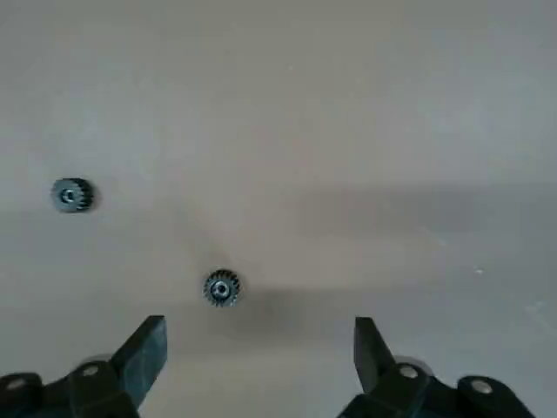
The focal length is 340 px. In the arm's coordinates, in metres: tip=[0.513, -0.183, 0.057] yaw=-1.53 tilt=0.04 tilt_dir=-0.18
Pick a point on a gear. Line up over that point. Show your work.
Gear: at (221, 289)
Where the gripper would land: (267, 284)
Offset right in the picture ~ -0.028 m
Offset up in the picture ~ -0.001 m
Picture right, in the arm's axes = (cos(yaw), sin(yaw)) = (cos(-1.53), sin(-1.53)) = (0.041, -0.999)
Picture up, in the arm's axes = (-sin(yaw), cos(yaw)) = (0.999, 0.041)
Move = offset right * picture right + offset up * picture up = -0.028 * (0.041, -0.999) + (-0.001) * (0.999, 0.041) = (-0.002, 0.028) m
New position = tip + move = (0.513, -0.183) + (-0.002, 0.028) = (0.511, -0.155) m
Distance to move = sqrt((-0.002)**2 + 0.028**2) = 0.028 m
Lined up already (within 0.02 m)? 0.028 >= 0.02, so no
